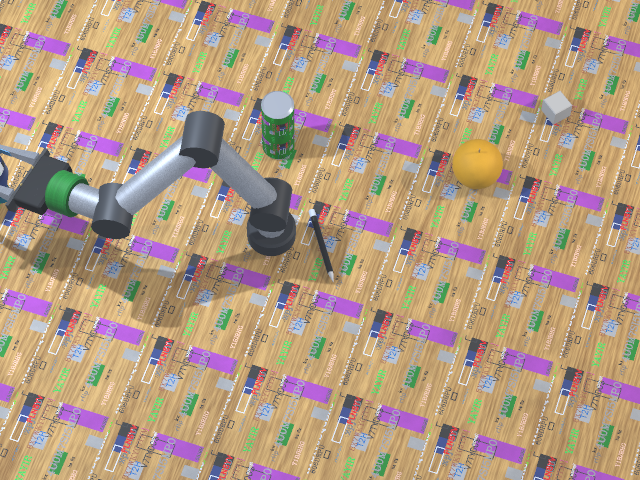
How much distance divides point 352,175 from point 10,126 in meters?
0.574

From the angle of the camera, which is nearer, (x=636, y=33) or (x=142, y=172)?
(x=142, y=172)

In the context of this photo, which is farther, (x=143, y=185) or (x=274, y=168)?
(x=274, y=168)

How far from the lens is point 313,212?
347.9 cm

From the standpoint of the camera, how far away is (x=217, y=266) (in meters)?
3.441

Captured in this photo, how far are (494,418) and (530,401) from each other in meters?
0.064

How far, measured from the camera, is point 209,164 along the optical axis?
3231mm

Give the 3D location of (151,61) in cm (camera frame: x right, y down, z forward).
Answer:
(-28.5, -30.2, 362.9)

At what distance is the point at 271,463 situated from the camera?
3278mm

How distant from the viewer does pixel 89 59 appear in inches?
142.92

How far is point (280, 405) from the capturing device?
10.909 ft

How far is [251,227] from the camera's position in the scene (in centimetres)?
343.6

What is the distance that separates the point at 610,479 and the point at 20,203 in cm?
99.8

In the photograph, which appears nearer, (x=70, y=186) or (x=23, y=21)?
(x=70, y=186)

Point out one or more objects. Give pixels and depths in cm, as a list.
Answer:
- block [556,107]: 355.0 cm
- can [277,124]: 343.8 cm

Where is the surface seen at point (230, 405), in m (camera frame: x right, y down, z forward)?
(-0.139, 0.256, 3.324)

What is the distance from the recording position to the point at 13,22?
366.5 cm

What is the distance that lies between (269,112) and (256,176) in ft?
0.510
